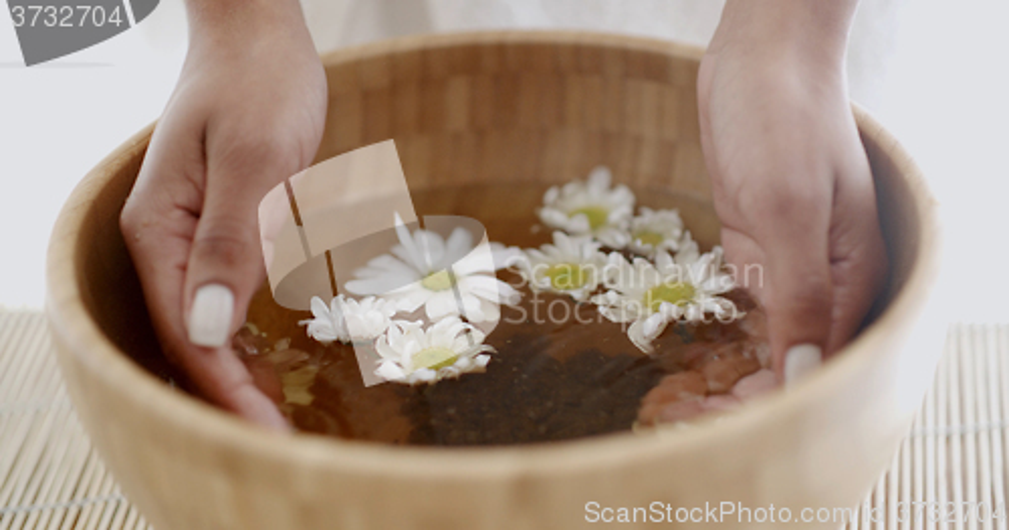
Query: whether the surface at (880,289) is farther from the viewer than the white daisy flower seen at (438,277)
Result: no
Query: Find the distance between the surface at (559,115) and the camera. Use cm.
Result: 42.1 centimeters
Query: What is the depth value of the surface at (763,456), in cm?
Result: 23.8 centimeters
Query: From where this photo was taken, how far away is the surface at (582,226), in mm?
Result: 399 millimeters
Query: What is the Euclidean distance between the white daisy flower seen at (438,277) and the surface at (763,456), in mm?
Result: 166 millimeters
